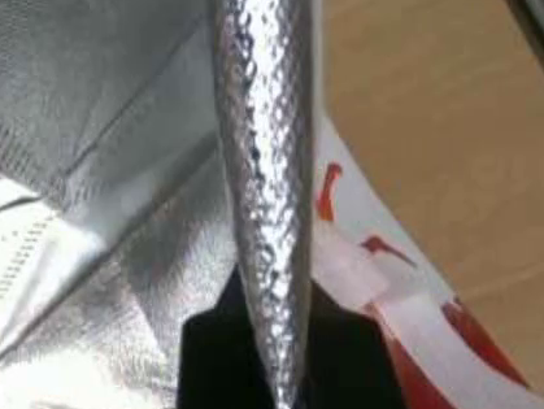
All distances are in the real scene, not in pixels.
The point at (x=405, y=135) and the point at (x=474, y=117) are 4.3 centimetres apart.
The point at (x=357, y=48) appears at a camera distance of 44.5 centimetres.
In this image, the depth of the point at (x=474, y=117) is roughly 41.0 centimetres.
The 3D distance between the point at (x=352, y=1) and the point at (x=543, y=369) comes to 23.1 centimetres.
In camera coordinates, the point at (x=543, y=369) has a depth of 33.7 centimetres.
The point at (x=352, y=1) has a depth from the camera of 46.5 centimetres.
